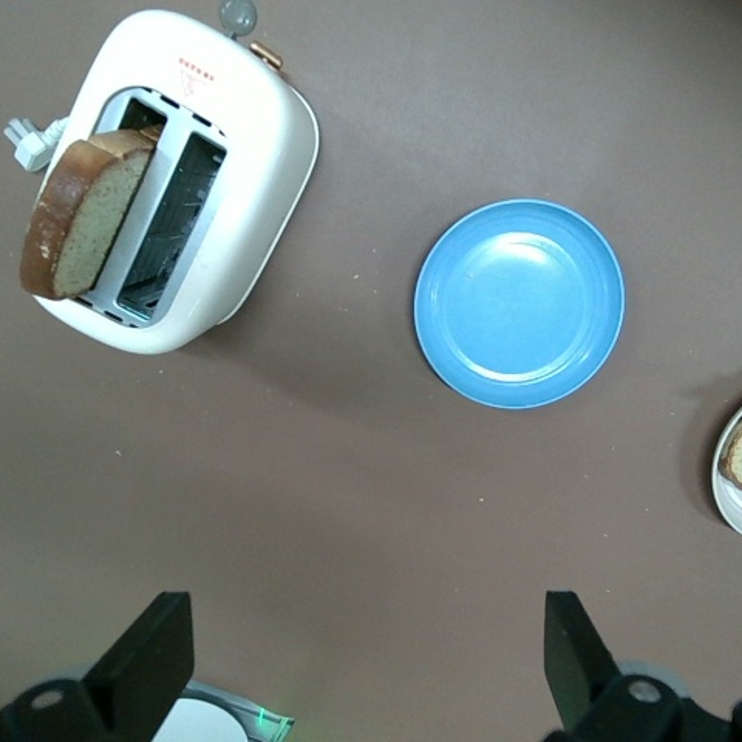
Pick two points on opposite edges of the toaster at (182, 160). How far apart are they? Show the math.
True size ~ 21.7 cm
Endpoints: (102, 342), (235, 42)
Size in pixels = sqrt((235 - 102)**2 + (342 - 42)**2) = 328 px
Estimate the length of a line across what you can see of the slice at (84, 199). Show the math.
True size ~ 10.7 cm
Endpoints: (42, 296), (115, 132)
Size in pixels = sqrt((115 - 42)**2 + (296 - 132)**2) = 180 px
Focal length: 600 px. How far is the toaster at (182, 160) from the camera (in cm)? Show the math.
Depth = focal length * true size / size in pixels = 600 * 21.7 / 328 = 39.7 cm
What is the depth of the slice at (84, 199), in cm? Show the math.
Depth = focal length * true size / size in pixels = 600 * 10.7 / 180 = 35.7 cm
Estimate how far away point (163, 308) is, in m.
0.411
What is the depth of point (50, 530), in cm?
63.4
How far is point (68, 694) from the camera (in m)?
0.104
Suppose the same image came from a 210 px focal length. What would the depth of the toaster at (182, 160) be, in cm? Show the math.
Depth = focal length * true size / size in pixels = 210 * 21.7 / 328 = 13.9 cm
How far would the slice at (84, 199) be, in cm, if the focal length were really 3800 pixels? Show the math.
Depth = focal length * true size / size in pixels = 3800 * 10.7 / 180 = 225.9 cm
